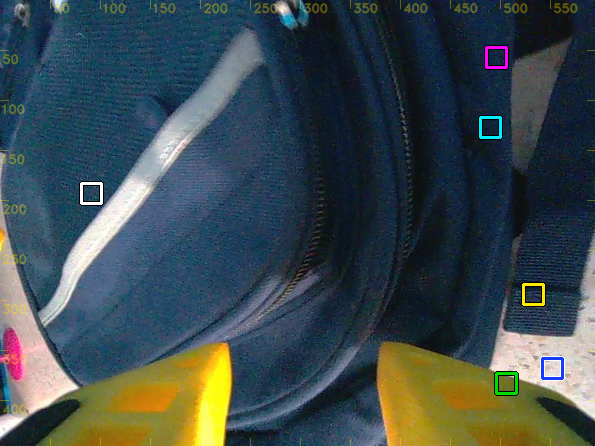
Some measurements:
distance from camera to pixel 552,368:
5 in
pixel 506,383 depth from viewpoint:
3 in
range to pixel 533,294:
5 in
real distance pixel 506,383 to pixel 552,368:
4 in
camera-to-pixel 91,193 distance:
6 in
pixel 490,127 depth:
4 in
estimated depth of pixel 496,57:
4 in
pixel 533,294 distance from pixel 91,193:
7 in
